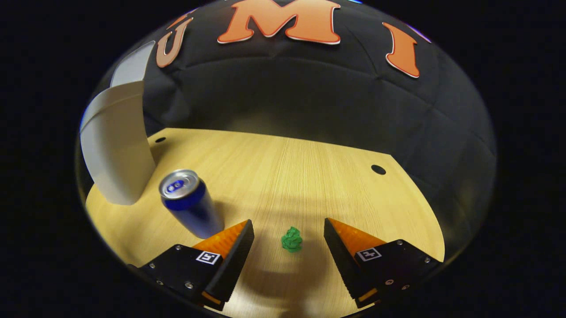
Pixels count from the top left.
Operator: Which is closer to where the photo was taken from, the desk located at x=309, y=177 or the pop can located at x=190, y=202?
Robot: pop can
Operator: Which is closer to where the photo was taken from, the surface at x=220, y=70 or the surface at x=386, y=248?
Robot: surface at x=386, y=248
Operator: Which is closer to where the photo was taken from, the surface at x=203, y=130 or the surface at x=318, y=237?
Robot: surface at x=318, y=237
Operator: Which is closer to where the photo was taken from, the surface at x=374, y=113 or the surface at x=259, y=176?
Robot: surface at x=259, y=176
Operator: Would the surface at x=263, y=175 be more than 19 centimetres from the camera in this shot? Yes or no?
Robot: yes
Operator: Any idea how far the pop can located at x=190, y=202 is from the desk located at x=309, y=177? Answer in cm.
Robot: 24.8
